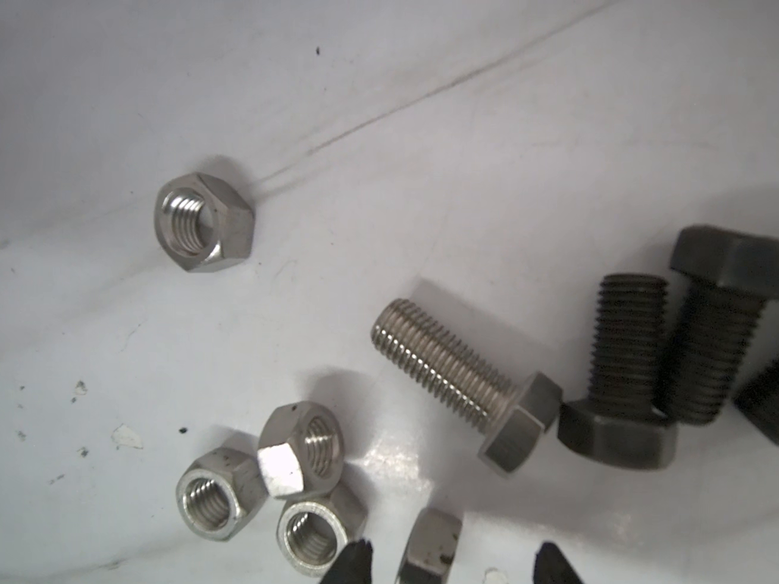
Someone behind the camera has a finger on the silver nut at pixel 221,494. Should I tell them to slide it right or left to reach the bolt at pixel 511,412? -> Right
Hauling the silver nut at pixel 221,494 over to the screw at pixel 741,269, which side of the silver nut at pixel 221,494 is the leading side, left or right? -> Right
If something is placed just right of the screw at pixel 741,269 in the picture, is it on the side of the screw at pixel 741,269 that faces the bolt at pixel 511,412? -> No
If a sonar at the camera pinged, whose echo would come back last, the bolt at pixel 511,412 or the silver nut at pixel 221,494? -> The silver nut
